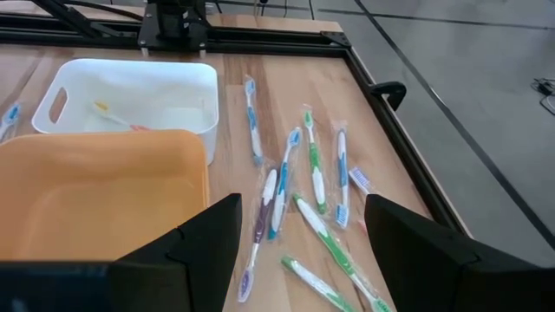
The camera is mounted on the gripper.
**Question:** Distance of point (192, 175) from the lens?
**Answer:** ~356 millimetres

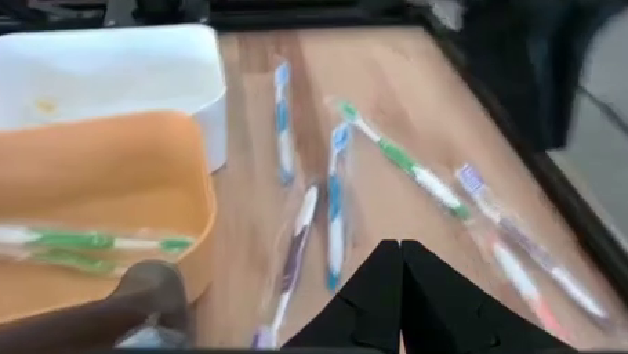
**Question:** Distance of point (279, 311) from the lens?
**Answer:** ~324 millimetres

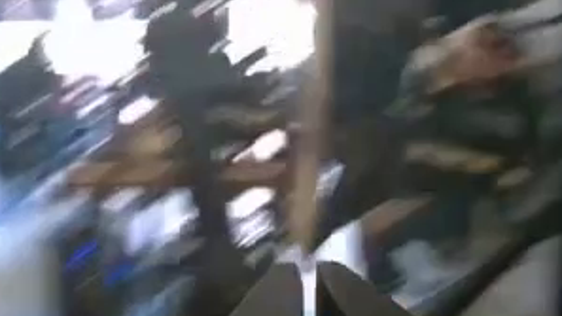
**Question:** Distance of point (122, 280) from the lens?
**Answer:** ~2384 millimetres

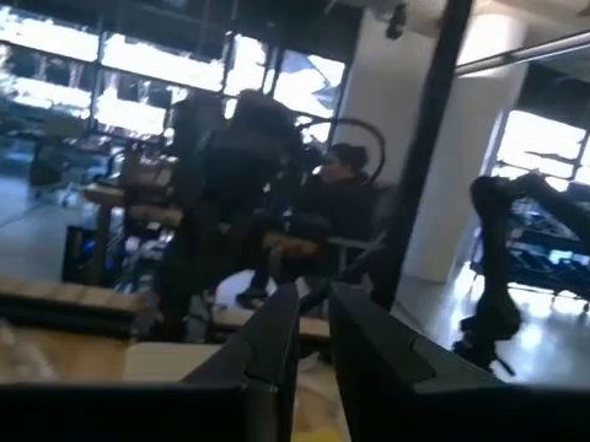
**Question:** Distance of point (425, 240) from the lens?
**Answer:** ~4656 millimetres

